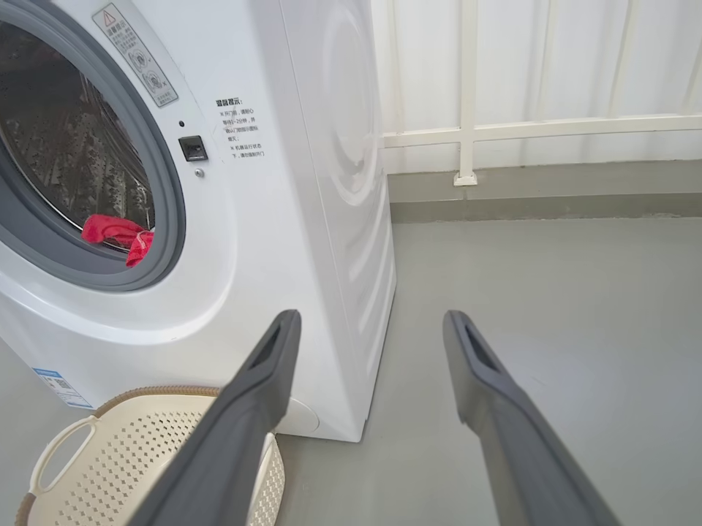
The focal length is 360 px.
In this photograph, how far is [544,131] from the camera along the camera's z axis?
3.312ft

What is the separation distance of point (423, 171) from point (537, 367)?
2.552ft

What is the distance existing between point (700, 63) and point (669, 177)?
11.62 inches

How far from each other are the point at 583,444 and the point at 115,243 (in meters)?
0.725

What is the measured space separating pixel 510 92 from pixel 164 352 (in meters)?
1.084

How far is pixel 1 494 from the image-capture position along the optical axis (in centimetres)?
57.8

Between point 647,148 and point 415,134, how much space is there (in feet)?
2.387

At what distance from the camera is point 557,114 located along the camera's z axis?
3.356 feet

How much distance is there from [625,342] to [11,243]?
0.956 m

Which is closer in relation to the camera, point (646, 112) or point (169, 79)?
point (169, 79)

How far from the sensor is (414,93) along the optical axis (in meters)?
1.051

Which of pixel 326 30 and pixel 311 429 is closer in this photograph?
pixel 326 30

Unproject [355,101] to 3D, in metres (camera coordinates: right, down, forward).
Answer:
(0.007, -0.221, 0.486)

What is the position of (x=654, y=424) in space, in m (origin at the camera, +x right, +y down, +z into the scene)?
(0.435, 0.232, 0.489)

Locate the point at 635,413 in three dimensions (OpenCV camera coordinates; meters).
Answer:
(0.419, 0.223, 0.508)

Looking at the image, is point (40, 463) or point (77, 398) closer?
point (40, 463)

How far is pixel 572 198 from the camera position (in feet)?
3.155

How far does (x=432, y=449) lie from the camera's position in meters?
0.521

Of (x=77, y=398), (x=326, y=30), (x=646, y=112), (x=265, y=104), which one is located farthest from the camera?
(x=646, y=112)

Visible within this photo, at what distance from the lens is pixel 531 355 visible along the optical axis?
2.066 ft

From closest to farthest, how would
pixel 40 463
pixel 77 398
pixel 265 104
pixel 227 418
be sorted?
pixel 227 418 < pixel 265 104 < pixel 40 463 < pixel 77 398

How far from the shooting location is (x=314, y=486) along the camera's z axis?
508 mm

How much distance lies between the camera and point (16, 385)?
2.635ft
